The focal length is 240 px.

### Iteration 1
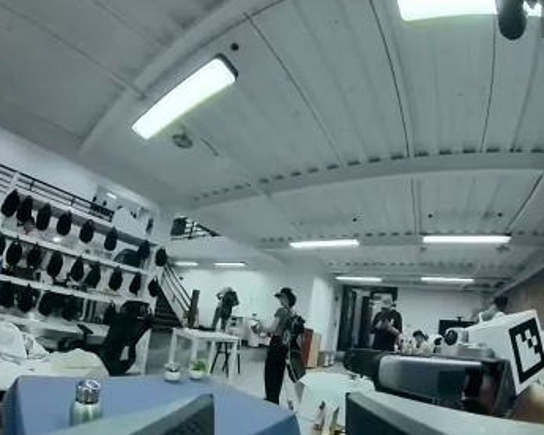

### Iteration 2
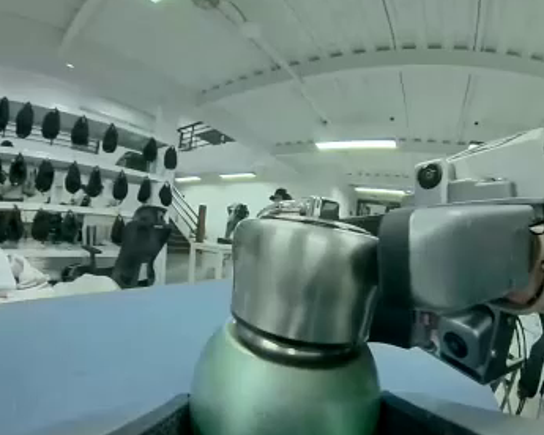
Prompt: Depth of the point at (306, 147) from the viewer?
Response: 461 centimeters

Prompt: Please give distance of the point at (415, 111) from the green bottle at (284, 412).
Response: 368 centimeters

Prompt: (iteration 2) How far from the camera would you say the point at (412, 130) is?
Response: 332 centimeters

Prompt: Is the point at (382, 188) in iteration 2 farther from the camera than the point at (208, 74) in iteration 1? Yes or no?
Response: yes

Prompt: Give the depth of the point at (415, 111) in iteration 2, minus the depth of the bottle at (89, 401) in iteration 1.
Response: 254 centimeters

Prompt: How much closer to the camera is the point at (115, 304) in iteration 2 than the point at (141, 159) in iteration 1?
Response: 278 centimeters

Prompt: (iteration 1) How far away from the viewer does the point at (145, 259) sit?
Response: 284 centimeters

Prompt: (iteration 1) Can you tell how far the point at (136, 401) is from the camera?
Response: 54 centimeters

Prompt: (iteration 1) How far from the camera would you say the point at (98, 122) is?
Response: 220 centimeters

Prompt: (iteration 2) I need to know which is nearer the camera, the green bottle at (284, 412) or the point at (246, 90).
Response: the green bottle at (284, 412)

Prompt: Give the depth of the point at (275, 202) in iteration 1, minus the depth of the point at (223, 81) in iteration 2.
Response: 60 centimeters

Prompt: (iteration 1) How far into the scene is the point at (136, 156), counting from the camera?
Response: 305 centimeters

